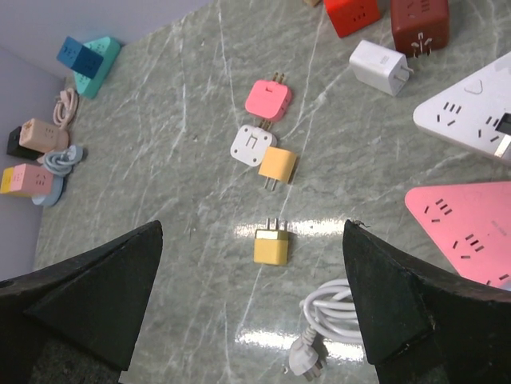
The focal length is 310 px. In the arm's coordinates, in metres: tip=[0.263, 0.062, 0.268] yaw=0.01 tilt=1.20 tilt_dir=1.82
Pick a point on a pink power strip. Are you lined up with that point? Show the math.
Pink power strip: at (465, 218)
Going straight down, the gripper lands at: (375, 254)
Offset right in the picture ≈ 0.093 m
Offset up in the picture ≈ 0.030 m
Picture right, in the arm's axes = (cos(yaw), sin(yaw)) = (cos(0.01), sin(0.01)) = (1.000, 0.010)
Picture up, in the arm's axes = (-sin(yaw), cos(yaw)) = (-0.010, 1.000)
Move = offset right · picture right + offset up · picture up = 0.093 · (1.000, 0.010) + 0.030 · (-0.010, 1.000) = (0.093, 0.031) m
Target = tip + move = (0.263, 0.062) + (0.093, 0.031) = (0.356, 0.093) m
Distance to move = √(0.093² + 0.031²) = 0.098 m
Lined up (within 0.02 m)? 0.098 ≥ 0.02, so no
